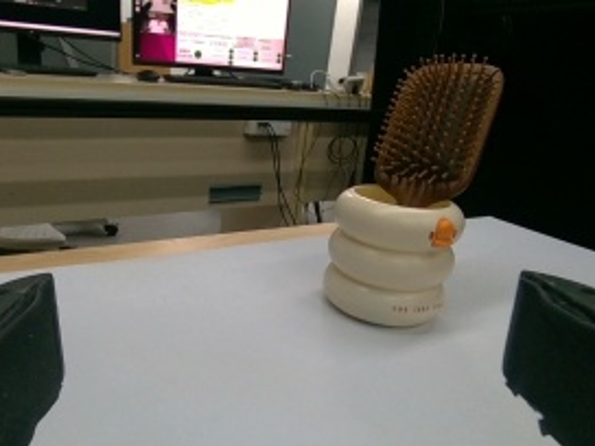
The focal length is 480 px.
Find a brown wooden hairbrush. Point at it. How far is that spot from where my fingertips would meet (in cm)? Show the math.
Where the fingertips would meet: pixel (270, 293), depth ≈ 11.4 cm
Brown wooden hairbrush: pixel (447, 95), depth ≈ 38.8 cm
Ahead = object depth - fingertip depth = 38.8 - 11.4 = 27.4 cm
Right of the fingertips ≈ 16.8 cm
Down from the fingertips ≈ -14.5 cm
Straight-line distance = sqrt(ahead^2 + right^2 + down^2) = sqrt(27.4^2 + 16.8^2 + (-14.5)^2) = 35.3 cm
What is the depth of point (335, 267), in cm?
40.3
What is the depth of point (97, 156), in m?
1.45
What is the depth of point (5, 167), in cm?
134.1
